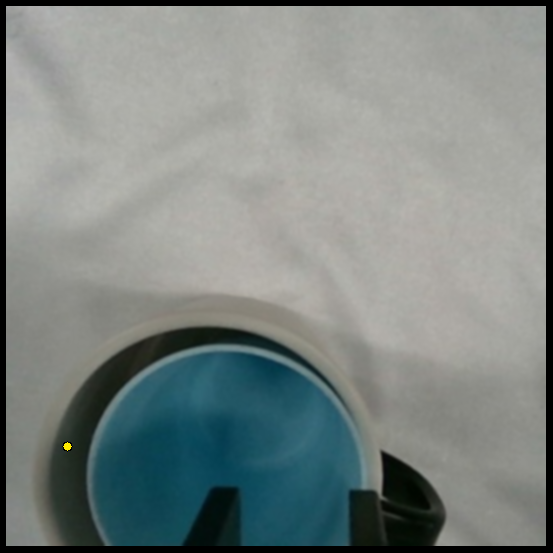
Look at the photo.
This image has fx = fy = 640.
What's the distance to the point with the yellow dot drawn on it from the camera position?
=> roughly 0.172 m
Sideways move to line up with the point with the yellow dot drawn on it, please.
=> 0.062 m to the left
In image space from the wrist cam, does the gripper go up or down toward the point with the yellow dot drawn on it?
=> up
